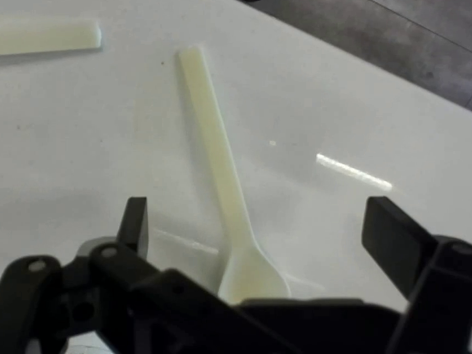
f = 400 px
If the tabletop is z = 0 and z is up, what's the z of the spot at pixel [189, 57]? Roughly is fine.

0 centimeters

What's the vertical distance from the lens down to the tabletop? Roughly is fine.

18 centimeters

